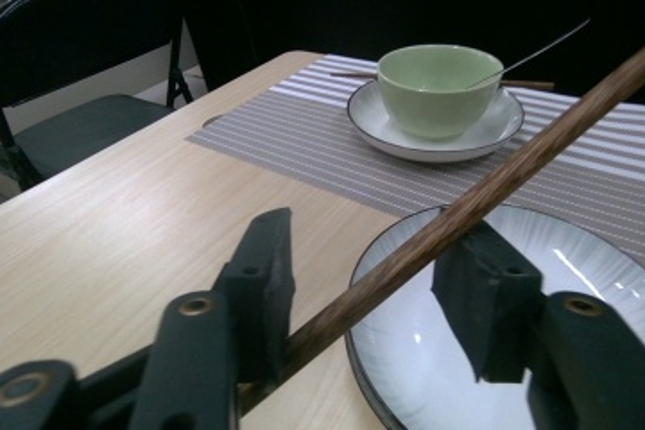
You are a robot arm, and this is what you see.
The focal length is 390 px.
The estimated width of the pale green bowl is 10.3 cm.
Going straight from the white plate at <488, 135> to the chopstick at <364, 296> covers 36.2 cm.
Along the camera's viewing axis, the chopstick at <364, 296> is 8.3 cm out.
